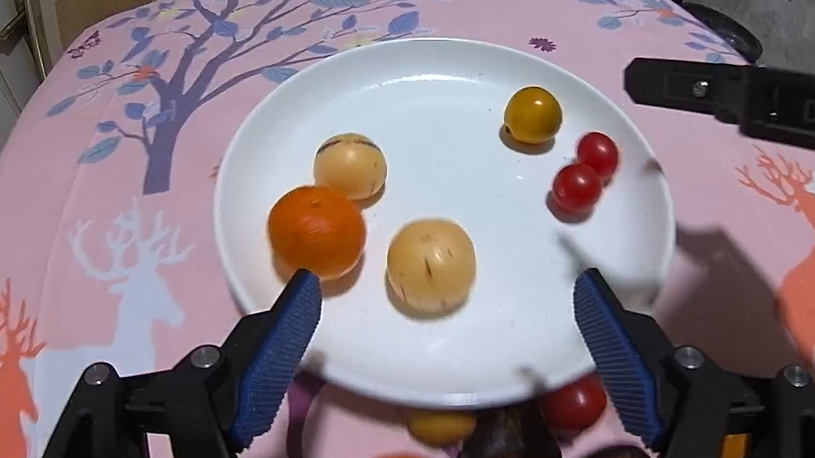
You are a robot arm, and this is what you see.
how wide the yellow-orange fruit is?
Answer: 4cm
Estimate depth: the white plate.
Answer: 30cm
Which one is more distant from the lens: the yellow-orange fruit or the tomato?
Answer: the yellow-orange fruit
